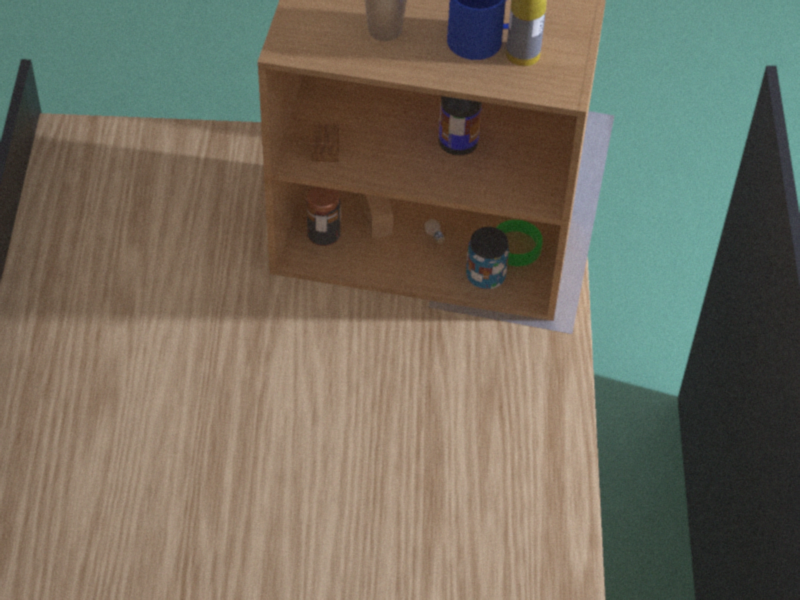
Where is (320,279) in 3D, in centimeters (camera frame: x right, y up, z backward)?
(-14.5, 3.7, -305.8)

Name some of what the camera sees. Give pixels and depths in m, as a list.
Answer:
- bottle (459, 125): 2.840 m

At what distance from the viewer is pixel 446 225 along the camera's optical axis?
10.308ft

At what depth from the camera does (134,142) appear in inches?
128.93

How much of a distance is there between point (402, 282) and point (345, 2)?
556 mm

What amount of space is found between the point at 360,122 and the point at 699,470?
4.122 ft

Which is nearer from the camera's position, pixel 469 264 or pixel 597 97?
pixel 469 264

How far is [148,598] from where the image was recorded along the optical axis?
2.65m

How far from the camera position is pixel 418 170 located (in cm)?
287.5

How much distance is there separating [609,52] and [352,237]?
6.203 ft

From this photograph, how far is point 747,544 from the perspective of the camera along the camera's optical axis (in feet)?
10.40

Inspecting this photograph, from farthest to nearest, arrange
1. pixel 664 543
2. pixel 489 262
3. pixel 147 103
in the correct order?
pixel 147 103, pixel 664 543, pixel 489 262

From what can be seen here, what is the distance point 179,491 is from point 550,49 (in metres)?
0.95

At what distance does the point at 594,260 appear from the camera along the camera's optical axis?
4291mm

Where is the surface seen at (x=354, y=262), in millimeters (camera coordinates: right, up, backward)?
(-84, 69, -3080)

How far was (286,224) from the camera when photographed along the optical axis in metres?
3.09

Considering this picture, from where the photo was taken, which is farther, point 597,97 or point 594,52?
point 597,97

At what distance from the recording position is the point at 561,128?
9.665 ft
